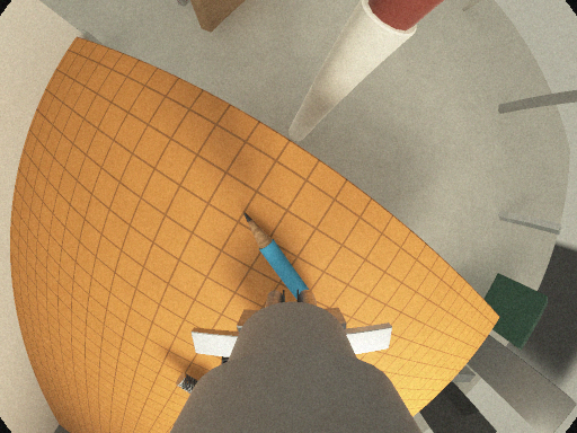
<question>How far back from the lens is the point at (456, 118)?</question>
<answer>115 centimeters.</answer>
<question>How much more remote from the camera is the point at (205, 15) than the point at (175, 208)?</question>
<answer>51 centimeters.</answer>
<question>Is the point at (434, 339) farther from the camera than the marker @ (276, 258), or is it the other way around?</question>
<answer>The point at (434, 339).</answer>
